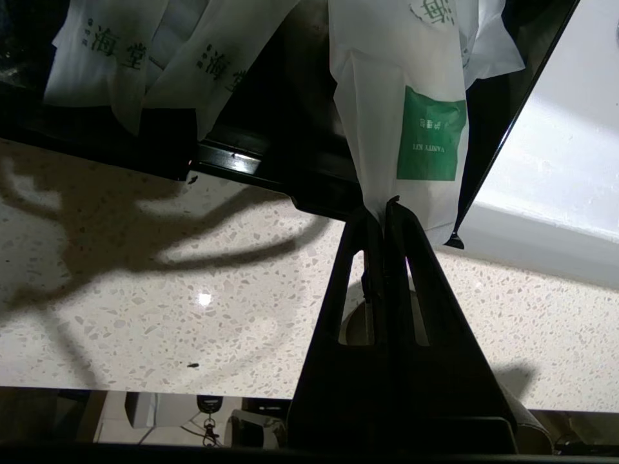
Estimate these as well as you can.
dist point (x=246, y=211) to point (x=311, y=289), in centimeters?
6.3 centimeters.
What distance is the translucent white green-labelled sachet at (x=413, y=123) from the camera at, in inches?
5.4 inches.
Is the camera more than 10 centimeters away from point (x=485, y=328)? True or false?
True.
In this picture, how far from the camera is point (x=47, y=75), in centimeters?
17.2 centimeters.
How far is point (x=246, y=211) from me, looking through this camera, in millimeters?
224 millimeters.
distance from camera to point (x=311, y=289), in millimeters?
252 millimeters.
